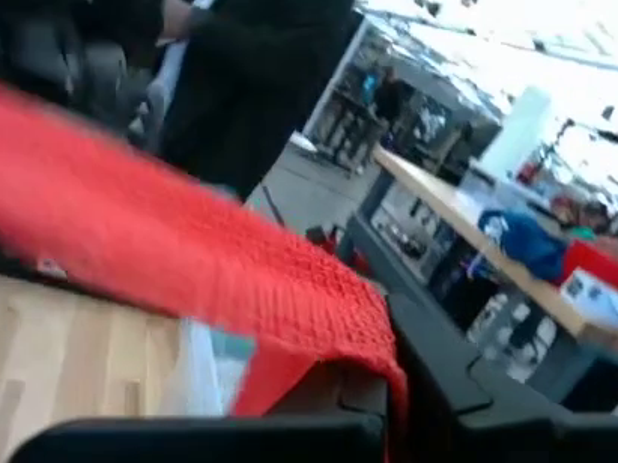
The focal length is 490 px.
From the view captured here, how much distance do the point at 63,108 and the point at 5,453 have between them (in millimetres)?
339

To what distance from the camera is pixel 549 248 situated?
1.231 metres

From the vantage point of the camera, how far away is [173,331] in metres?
0.658

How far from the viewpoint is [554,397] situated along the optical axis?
109.7 cm

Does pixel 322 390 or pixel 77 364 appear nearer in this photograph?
pixel 322 390

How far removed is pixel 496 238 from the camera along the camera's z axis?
4.371ft

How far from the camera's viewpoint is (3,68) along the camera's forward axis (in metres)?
0.192

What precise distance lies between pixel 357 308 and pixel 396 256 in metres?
1.821

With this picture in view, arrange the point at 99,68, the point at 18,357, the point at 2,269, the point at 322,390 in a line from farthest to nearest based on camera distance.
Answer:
the point at 2,269 → the point at 18,357 → the point at 99,68 → the point at 322,390

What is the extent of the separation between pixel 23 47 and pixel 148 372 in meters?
0.447

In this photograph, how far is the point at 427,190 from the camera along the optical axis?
166.5cm

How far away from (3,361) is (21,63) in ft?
1.296

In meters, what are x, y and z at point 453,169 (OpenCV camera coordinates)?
(1.281, -0.550, 4.224)

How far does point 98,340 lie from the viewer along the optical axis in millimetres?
574

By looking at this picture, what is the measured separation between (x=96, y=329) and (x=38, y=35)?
458 millimetres

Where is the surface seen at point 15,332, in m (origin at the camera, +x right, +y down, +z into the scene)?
(-0.311, 0.108, 0.523)

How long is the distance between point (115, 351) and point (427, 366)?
0.570 m

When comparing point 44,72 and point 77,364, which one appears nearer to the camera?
point 44,72

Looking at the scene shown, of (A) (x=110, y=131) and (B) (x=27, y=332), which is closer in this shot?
(A) (x=110, y=131)

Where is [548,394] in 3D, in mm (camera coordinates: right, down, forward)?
(561, 382, 1095)

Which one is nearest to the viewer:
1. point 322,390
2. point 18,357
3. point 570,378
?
point 322,390

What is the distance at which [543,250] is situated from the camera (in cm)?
123.3

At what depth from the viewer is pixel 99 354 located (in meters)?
0.557
